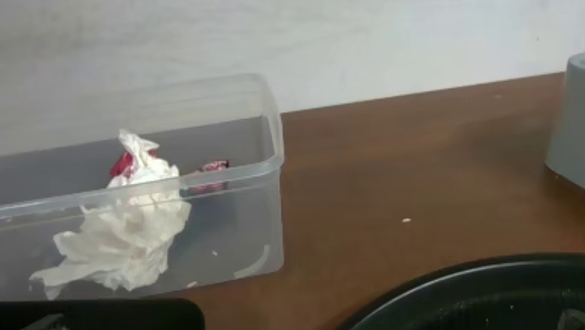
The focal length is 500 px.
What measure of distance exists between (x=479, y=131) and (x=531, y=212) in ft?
0.505

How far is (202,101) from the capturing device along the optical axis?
2.027 feet

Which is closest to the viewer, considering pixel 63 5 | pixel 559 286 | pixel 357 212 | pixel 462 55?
pixel 559 286

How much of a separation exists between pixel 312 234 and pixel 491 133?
0.827ft

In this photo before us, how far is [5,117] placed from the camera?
0.600m

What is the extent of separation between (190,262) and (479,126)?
0.363 metres

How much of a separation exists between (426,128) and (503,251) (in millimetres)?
220

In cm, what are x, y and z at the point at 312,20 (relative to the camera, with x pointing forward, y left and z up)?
(59.5, -2.5, 17.4)

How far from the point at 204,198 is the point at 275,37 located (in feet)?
1.089

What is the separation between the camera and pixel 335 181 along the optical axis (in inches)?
18.90

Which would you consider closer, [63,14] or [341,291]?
[341,291]

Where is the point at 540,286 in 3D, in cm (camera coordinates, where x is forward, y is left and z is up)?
(31.8, -16.4, -8.1)

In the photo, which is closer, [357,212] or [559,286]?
[559,286]

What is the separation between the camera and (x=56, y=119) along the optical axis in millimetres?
608

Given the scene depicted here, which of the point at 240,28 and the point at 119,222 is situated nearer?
the point at 119,222

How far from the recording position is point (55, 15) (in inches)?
21.87

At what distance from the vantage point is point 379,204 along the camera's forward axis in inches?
17.27

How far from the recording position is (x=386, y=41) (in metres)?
0.618

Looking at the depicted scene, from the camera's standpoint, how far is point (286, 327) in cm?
32.7

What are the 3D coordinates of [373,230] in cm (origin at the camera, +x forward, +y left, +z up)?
(40.7, -6.7, -5.4)

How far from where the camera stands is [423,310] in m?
0.313

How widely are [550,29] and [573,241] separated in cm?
38.6

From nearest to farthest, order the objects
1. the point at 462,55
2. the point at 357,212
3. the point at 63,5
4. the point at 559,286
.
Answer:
the point at 559,286
the point at 357,212
the point at 63,5
the point at 462,55
